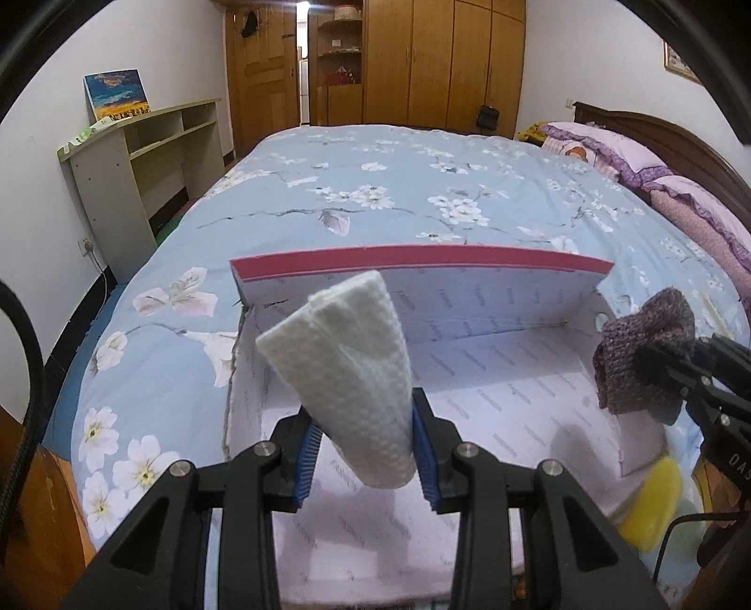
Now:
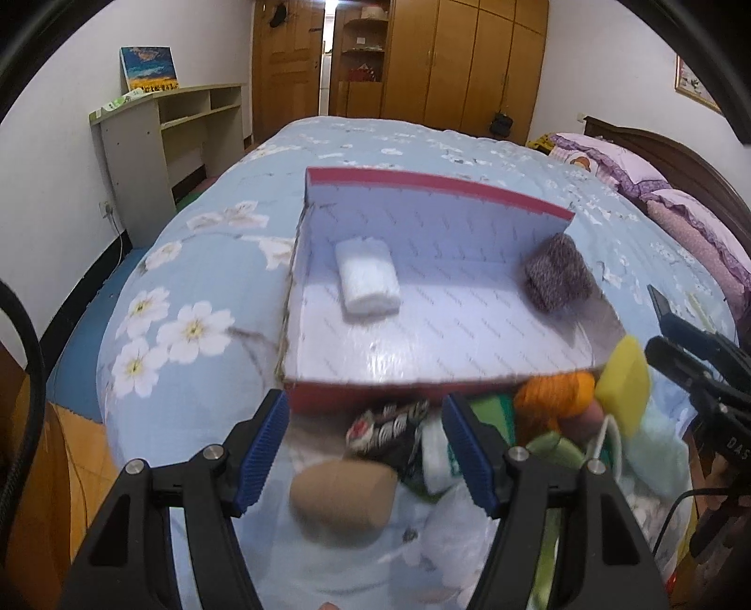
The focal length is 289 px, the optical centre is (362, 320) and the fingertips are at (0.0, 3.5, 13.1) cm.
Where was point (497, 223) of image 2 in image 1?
[516, 289]
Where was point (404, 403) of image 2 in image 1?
out of view
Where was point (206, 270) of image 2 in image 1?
[149, 387]
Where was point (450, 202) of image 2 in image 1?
[452, 275]
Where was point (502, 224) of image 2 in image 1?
[523, 289]
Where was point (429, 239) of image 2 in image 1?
[423, 320]
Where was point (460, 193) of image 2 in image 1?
[466, 264]
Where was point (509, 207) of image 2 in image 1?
[533, 271]
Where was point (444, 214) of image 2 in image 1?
[443, 290]
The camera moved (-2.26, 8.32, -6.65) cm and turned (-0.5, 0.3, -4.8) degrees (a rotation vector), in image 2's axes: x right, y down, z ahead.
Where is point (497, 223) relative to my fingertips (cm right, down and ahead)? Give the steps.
Same point in image 1: (516, 289)
Lens distortion: too large to triangulate
Depth by eye ≈ 25.3 cm
Right of the camera ≈ 13.4 cm
Down from the camera ≈ -9.6 cm
Offset = (right, down, depth) - fingertips = (13.4, -9.6, 25.3) - (0.0, 3.5, 13.1) = (13.4, -13.1, 12.2) cm
Would closing now pinch that exact spot? no
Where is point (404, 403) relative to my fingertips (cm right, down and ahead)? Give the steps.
Same point in image 1: out of view, so can't triangulate
Depth by eye ≈ 14.8 cm
Right of the camera ≈ 2.2 cm
Down from the camera ≈ 4.4 cm
Offset = (right, down, depth) - fingertips = (2.2, 4.4, 14.8) - (0.0, 3.5, 13.1) = (2.2, 0.9, 1.7) cm
Would closing now pinch that exact spot? maybe
